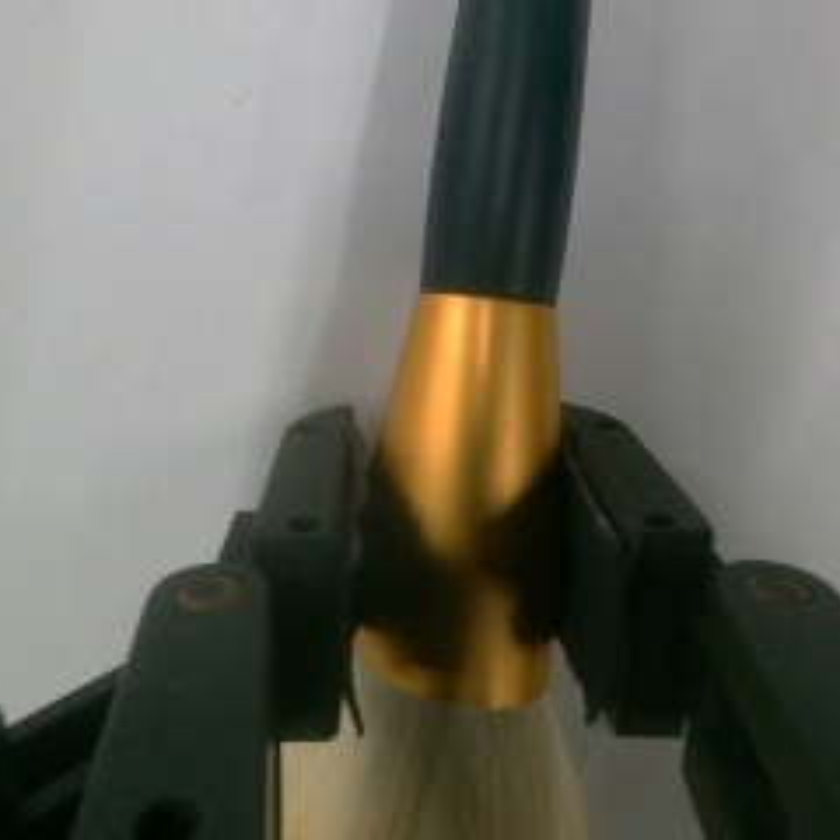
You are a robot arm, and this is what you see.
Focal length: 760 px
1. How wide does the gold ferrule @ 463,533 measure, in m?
0.020 m
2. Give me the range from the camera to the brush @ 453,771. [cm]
7.5 cm
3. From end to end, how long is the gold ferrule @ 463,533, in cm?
4.1 cm
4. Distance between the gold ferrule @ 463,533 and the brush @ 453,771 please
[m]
0.023 m
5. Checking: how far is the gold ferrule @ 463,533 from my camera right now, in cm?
7.7 cm
